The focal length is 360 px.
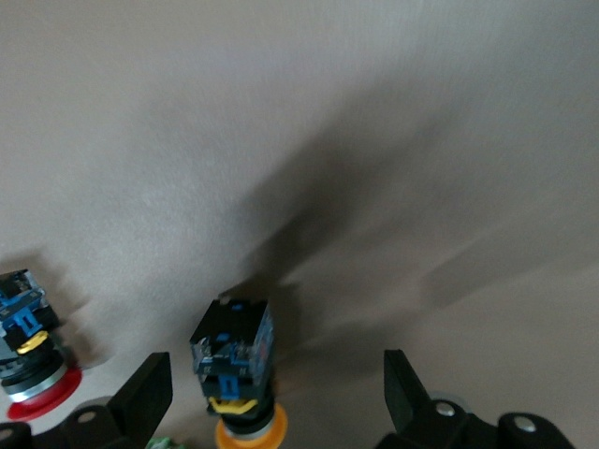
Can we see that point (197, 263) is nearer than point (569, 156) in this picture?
No

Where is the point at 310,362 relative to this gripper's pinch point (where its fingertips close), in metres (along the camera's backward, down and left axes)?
(-0.037, 0.016, -0.016)

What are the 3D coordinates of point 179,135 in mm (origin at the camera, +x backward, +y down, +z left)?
(-157, -39, 53)

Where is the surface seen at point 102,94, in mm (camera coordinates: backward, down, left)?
(-154, -56, 85)

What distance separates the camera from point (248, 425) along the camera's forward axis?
18.1 cm

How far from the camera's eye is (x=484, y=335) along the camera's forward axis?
17.7cm

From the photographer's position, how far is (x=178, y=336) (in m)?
0.21

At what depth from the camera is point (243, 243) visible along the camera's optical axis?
0.575 ft

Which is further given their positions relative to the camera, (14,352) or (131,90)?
(14,352)

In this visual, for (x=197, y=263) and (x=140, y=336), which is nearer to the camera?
(x=197, y=263)

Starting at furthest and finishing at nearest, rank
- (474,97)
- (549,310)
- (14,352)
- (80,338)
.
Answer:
(80,338) > (14,352) > (549,310) > (474,97)

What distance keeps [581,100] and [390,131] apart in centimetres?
6.8

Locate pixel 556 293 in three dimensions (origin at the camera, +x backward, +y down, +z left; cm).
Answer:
(-16.2, 3.1, -11.5)

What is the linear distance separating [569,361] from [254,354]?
154 millimetres

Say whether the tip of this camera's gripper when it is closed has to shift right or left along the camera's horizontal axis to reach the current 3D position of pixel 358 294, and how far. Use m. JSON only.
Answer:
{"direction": "right", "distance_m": 0.039}

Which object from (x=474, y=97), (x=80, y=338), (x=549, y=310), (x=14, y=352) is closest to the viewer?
(x=474, y=97)

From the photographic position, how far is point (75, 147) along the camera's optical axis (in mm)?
166

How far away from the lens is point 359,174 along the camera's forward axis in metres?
0.15

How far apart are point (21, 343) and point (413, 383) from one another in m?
0.20

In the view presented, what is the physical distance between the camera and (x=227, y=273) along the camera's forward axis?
7.23 inches

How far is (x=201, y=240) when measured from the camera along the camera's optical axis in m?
0.18

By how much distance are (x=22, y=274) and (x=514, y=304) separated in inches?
10.12

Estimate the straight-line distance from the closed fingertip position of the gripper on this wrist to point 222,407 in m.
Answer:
0.04

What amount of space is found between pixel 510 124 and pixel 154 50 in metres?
0.14

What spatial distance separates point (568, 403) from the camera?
188mm

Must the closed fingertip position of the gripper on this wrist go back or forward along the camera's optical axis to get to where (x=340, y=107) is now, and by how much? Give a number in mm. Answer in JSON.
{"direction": "back", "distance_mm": 21}

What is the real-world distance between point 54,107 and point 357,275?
15.7 centimetres
